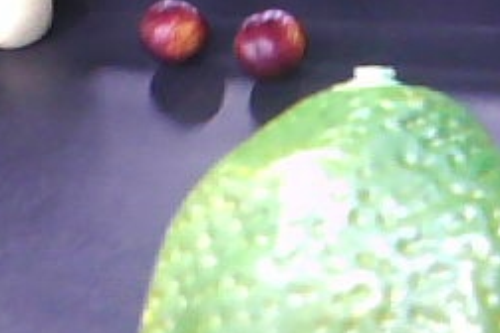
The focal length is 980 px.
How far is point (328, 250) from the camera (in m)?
0.11
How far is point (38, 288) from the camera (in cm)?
68.7
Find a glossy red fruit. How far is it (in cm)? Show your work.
Pixel: (173, 24)
Opposite edges: (150, 6), (196, 52)
Span in pixels = sqrt((196 - 150)^2 + (52 - 6)^2) = 65 px
True span ≈ 5.8 cm
Depth = focal length * true span / span in pixels = 980 * 5.8 / 65 = 87.4 cm
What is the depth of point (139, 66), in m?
0.93
